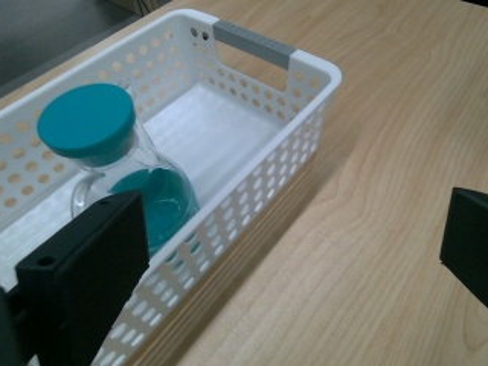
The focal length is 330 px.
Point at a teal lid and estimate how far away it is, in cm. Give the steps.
Pixel: (86, 124)
Endpoints: (38, 125), (131, 125)
Size in pixels = 131 - 38 = 93 px
Actual size ≈ 4.2 cm
Distance = focal length · actual size / size in pixels = 330 · 4.2 / 93 = 14.9 cm
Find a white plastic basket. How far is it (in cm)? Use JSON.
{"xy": [234, 127], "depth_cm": 30.4}
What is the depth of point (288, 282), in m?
0.221
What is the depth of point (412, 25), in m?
0.391
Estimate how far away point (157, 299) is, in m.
0.182
